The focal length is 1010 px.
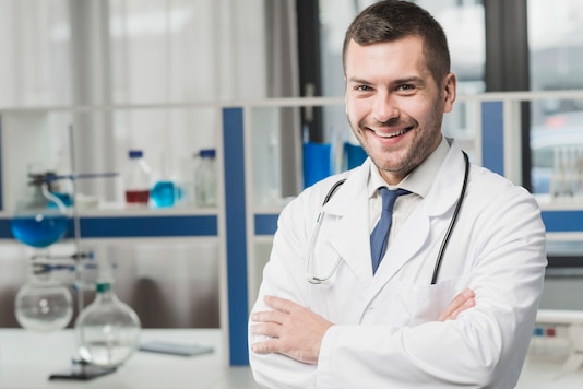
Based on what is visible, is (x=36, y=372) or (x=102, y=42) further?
(x=102, y=42)

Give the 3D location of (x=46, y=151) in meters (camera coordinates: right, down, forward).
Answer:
(-0.78, -0.14, 3.23)

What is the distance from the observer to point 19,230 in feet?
9.84

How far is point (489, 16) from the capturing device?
4.77 meters

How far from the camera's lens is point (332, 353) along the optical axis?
1459 millimetres

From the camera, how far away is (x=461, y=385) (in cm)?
140

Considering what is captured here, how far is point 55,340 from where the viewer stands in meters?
3.37

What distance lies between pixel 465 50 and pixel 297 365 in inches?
138

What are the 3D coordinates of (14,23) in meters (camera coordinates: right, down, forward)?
(-1.38, -0.85, 5.04)

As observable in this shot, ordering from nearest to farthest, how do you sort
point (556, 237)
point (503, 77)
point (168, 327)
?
point (556, 237) → point (168, 327) → point (503, 77)

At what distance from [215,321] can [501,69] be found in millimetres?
1849

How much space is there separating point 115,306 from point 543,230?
1.62 m

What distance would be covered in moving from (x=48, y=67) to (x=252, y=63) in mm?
1039

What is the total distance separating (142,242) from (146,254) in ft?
6.27

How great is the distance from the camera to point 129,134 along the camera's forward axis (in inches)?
195

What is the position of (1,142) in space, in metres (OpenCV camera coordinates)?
(-0.89, -0.16, 3.10)

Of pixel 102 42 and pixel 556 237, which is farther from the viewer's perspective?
pixel 102 42

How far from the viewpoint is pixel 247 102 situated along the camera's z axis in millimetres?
2841

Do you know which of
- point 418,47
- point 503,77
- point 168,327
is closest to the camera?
point 418,47

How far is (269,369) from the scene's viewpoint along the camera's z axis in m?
1.57

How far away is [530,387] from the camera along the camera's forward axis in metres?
2.59

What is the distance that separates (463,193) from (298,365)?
37 cm
